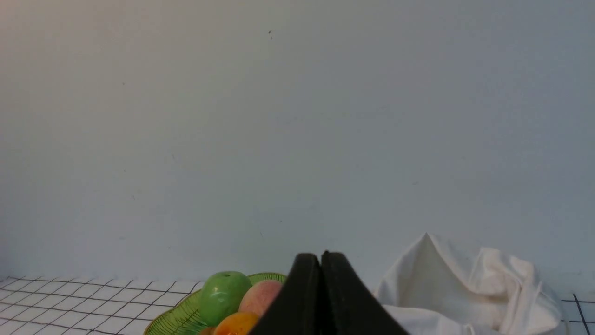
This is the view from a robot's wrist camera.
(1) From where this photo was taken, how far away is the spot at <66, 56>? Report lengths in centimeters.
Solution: Approximately 68.7 cm.
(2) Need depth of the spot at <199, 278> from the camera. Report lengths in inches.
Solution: 29.7 in or so.
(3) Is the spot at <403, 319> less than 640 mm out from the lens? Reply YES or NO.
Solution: YES.
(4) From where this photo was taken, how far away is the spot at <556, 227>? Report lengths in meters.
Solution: It's roughly 0.527 m from the lens.
